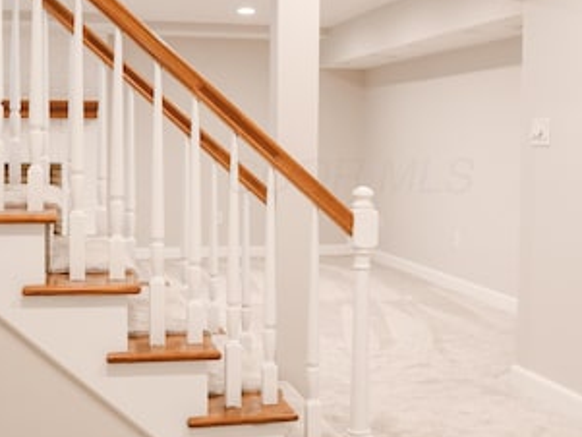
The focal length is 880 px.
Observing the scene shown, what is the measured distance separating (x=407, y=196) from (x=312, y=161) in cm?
462

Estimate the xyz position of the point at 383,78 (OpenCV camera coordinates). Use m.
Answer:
(0.94, -1.42, 8.80)

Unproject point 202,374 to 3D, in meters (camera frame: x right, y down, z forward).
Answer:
(-0.25, 0.44, 2.54)

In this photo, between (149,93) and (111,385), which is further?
(149,93)

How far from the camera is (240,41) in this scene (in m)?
8.75

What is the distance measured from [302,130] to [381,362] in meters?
1.60

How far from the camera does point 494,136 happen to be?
253 inches

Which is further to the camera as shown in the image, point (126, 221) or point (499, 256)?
point (499, 256)

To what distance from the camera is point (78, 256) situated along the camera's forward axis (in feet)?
8.20

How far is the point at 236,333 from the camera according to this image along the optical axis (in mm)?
2583

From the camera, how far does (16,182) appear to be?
9.37ft

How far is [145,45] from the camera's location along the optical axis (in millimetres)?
2490

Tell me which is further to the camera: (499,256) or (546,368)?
(499,256)

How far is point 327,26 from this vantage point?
340 inches

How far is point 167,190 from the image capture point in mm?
8257

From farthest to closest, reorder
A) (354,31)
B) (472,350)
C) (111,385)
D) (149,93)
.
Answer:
(354,31) > (472,350) > (149,93) > (111,385)

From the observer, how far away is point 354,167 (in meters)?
9.47

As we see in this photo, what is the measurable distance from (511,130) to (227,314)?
4088 mm

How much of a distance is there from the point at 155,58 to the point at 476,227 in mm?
4650

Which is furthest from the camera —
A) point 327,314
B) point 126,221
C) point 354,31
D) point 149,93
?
point 354,31

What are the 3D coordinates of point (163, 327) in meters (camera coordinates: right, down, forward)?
(-0.36, 0.31, 2.55)

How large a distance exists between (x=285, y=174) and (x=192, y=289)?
0.45 meters

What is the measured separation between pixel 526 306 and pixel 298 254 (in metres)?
1.17
